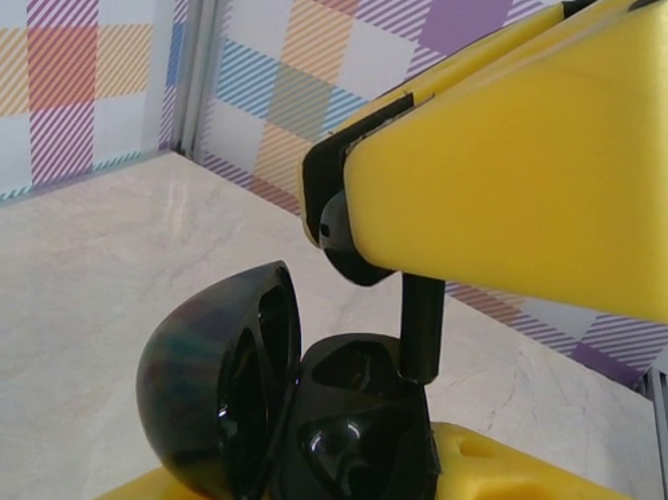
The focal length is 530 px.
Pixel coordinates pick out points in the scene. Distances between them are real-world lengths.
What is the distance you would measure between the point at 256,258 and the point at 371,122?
21.05 inches

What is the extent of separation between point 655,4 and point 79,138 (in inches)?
27.73

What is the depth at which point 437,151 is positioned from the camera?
0.190 ft

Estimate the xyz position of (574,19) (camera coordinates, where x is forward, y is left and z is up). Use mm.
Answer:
(66, -31, 30)

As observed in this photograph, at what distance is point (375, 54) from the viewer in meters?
0.670

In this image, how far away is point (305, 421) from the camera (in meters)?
0.072

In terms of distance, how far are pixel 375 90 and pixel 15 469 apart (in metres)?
0.557

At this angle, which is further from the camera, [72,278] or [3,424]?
[72,278]

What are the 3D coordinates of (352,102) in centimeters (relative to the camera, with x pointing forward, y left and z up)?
(70.6, -2.6, 19.8)

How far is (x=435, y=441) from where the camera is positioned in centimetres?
7.7

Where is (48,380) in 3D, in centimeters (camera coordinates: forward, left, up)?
(39.8, 21.4, -9.8)

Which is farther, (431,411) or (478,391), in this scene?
(478,391)

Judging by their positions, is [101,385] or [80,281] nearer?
[101,385]

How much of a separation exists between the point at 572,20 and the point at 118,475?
38.0cm

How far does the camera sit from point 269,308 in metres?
0.085

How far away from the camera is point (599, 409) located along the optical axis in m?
0.553

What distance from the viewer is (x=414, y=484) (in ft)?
0.206

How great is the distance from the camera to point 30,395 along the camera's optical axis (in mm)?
384

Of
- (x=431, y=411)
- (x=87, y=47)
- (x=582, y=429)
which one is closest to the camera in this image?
(x=431, y=411)

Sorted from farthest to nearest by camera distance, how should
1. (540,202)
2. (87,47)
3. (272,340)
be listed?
(87,47), (272,340), (540,202)

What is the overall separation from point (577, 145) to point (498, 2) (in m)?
0.621

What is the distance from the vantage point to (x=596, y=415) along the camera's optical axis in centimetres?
54.6

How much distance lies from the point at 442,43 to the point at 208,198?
351 mm
